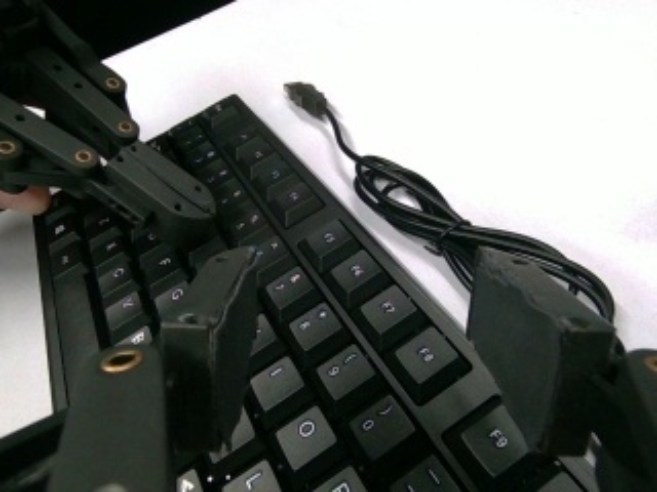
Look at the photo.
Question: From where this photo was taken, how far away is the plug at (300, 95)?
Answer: 0.257 meters

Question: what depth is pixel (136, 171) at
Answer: 0.166 meters

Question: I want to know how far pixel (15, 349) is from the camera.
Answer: 0.192 meters

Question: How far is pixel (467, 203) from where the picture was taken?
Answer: 0.190 meters

